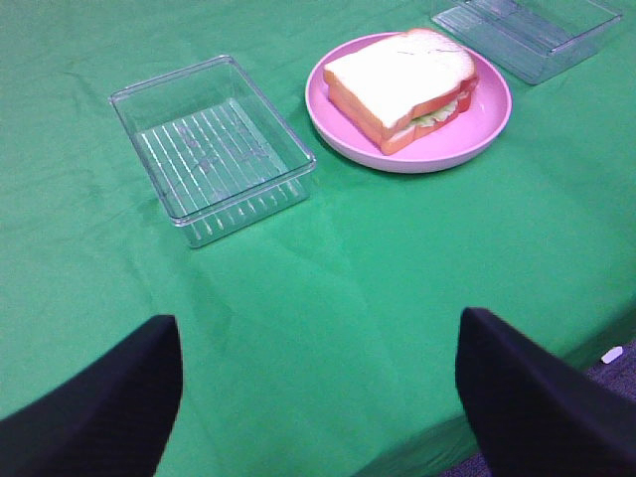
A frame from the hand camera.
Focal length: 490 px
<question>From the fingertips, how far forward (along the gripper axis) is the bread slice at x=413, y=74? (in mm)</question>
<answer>415 mm</answer>
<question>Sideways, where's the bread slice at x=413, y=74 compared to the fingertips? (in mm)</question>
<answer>right by 105 mm</answer>
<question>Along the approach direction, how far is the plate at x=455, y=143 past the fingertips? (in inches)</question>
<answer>15.2 in</answer>
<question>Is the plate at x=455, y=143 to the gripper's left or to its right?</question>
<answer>right</answer>
